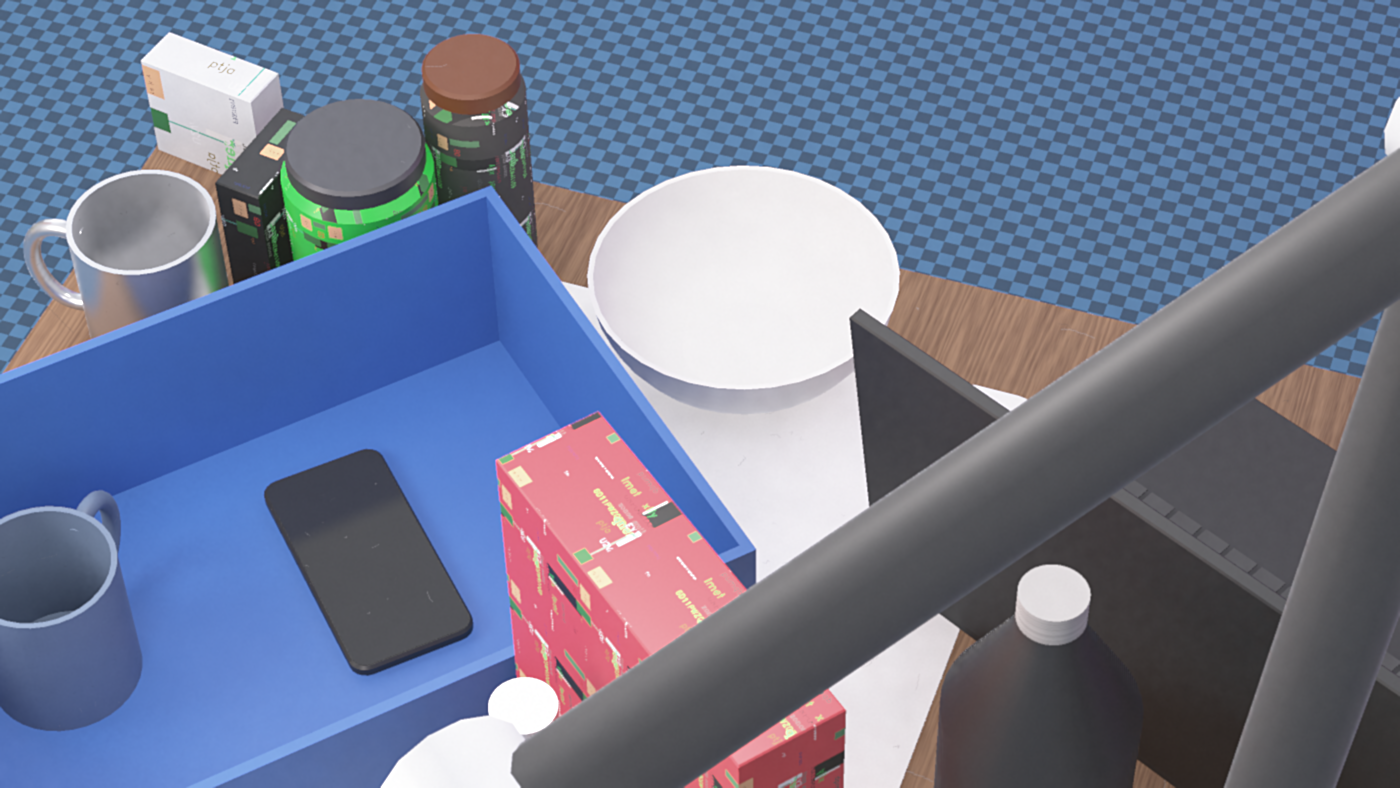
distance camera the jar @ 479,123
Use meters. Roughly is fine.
1.7
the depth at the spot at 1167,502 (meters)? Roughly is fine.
1.7
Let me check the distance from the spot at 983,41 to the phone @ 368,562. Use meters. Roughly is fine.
1.4
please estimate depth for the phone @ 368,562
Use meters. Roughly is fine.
1.7
